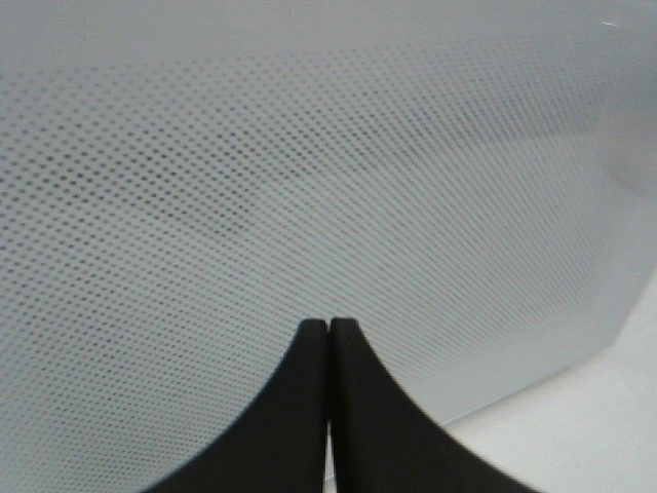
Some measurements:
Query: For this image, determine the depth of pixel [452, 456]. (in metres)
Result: 0.065 m.
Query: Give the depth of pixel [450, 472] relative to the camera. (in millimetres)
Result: 61 mm.
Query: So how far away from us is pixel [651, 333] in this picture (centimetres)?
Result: 35.9 cm.
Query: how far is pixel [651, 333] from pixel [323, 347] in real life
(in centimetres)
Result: 34.9 cm.
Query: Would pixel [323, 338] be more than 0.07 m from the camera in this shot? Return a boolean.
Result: True
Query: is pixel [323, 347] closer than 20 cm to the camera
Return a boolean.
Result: True
